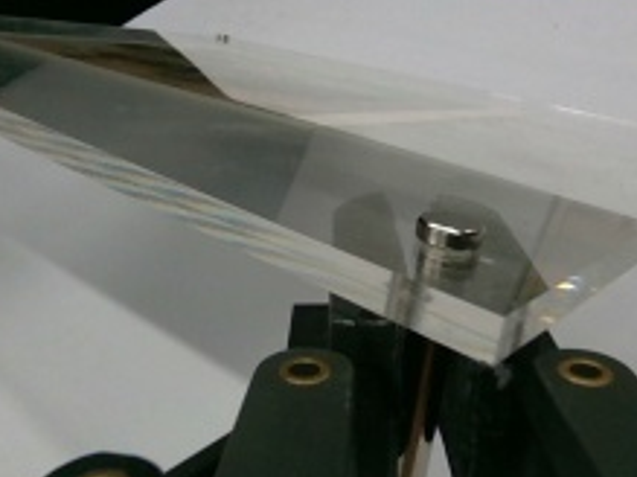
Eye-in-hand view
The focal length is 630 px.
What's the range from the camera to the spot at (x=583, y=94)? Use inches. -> About 11.8 in
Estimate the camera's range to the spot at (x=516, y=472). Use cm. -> About 7.6 cm
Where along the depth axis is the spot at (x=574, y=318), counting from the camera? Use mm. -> About 206 mm
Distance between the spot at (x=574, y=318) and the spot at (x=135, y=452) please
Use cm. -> About 15.0 cm
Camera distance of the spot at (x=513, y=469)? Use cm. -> About 7.6 cm
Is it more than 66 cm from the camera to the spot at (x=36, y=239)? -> No
